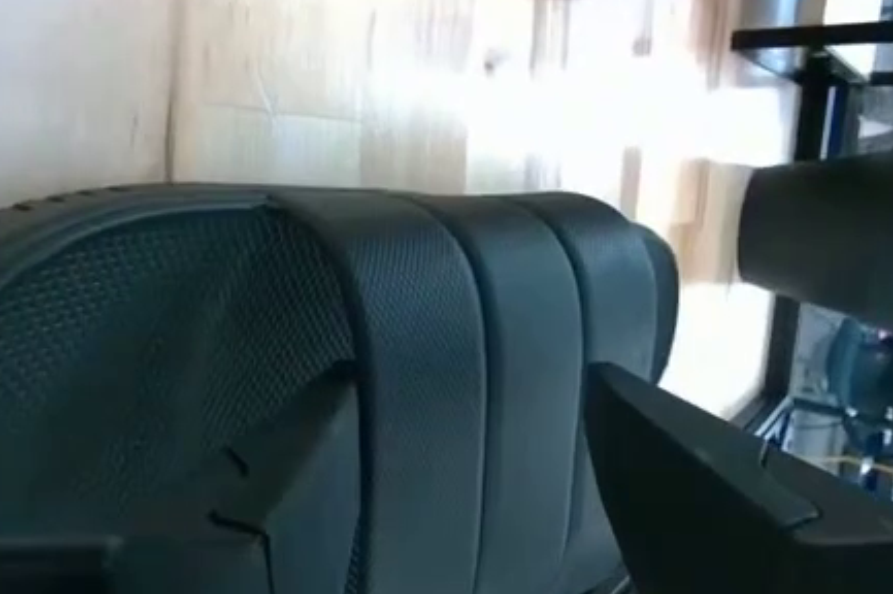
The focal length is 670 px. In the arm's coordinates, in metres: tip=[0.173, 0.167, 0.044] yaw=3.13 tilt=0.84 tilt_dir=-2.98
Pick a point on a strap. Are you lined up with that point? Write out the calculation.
Strap: pixel (452, 300)
Spot straight below the gripper: (428, 366)
Error right in the image ~ 0.009 m
Error up in the image ~ 0.010 m
Image right, in the arm's axes = (cos(yaw), sin(yaw)) = (cos(3.13), sin(3.13)) = (-1.000, 0.012)
Image up, in the arm's axes = (-sin(yaw), cos(yaw)) = (-0.012, -1.000)
Move = error right * image right + error up * image up = 0.009 * (-1.000, 0.012) + 0.010 * (-0.012, -1.000) = (-0.009, -0.010) m
Target = tip + move = (0.173, 0.167) + (-0.009, -0.010) = (0.164, 0.157) m
Distance to move = sqrt((-0.009)**2 + (-0.010)**2) = 0.013 m
Lined up (within 0.02 m)? 0.013 < 0.02, so yes
